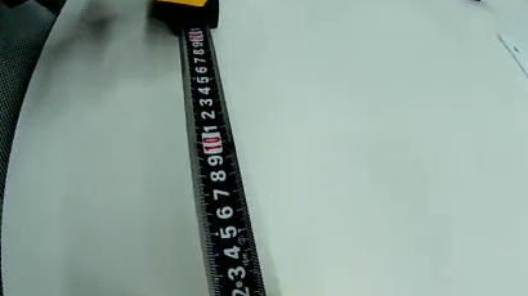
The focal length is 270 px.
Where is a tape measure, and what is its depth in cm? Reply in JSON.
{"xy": [233, 265], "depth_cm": 11.1}
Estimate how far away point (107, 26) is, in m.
0.225
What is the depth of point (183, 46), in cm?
18.0
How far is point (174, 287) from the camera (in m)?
0.131
